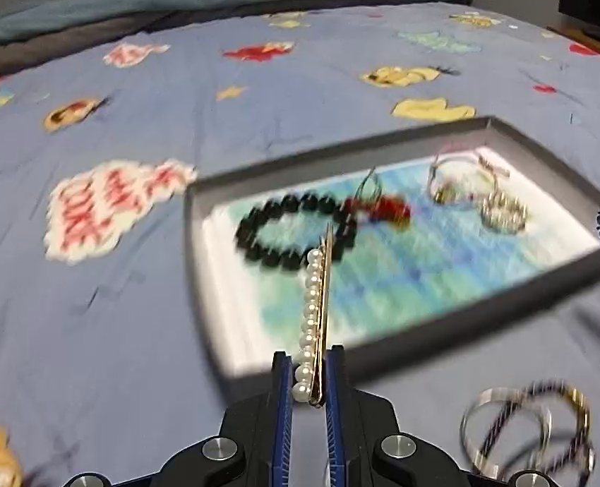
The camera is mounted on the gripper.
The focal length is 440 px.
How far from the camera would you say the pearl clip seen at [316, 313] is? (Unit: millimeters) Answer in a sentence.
The pearl clip seen at [316, 313] sits 142 millimeters from the camera.
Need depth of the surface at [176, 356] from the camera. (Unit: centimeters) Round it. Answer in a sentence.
In camera coordinates, the surface at [176, 356] has a depth of 24 centimeters.
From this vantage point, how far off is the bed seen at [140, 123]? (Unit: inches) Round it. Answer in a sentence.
In camera coordinates, the bed seen at [140, 123] has a depth of 20 inches.
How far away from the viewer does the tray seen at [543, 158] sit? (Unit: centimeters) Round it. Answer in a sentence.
From the lens, the tray seen at [543, 158] is about 33 centimeters away.
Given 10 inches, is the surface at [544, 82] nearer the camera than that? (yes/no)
no
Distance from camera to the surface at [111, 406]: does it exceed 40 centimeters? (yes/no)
no
